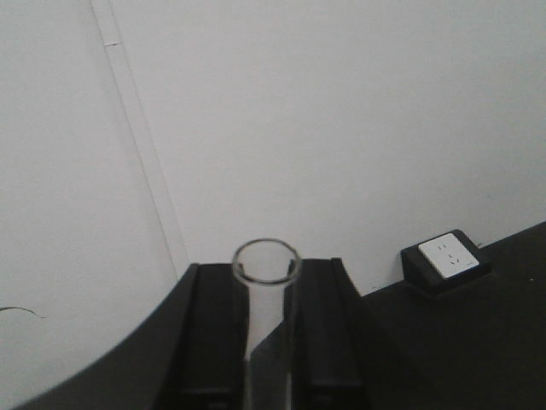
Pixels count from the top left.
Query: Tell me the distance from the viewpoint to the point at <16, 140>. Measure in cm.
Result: roughly 62.2cm
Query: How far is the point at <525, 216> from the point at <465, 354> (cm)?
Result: roughly 47.4cm
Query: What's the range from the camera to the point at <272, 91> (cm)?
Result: roughly 73.4cm
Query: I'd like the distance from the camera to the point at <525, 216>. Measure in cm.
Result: roughly 98.1cm
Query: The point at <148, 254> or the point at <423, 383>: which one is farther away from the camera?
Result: the point at <148, 254>
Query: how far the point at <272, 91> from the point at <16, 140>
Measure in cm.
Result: roughly 40.7cm
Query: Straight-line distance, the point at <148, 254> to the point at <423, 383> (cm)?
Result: roughly 68.1cm
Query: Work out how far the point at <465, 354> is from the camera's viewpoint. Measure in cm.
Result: roughly 65.9cm
